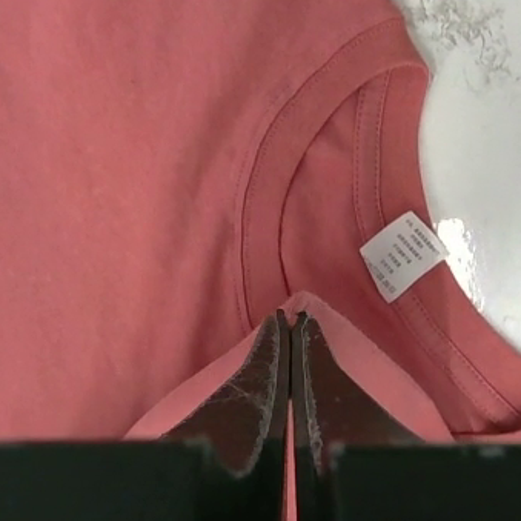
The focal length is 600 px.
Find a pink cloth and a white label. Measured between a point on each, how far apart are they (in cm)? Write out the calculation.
Pink cloth: pixel (116, 108), depth ≈ 26.3 cm
White label: pixel (403, 251), depth ≈ 25.2 cm
Difference across the image ≈ 13.9 cm
Depth difference = 26.3 - 25.2 = 1.1 cm
Total distance = √(difference across the image² + depth difference²) = √(13.9² + 1.1²) = 13.9 cm
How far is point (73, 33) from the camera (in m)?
0.260
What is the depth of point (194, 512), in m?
0.036
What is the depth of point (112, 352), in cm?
28.3
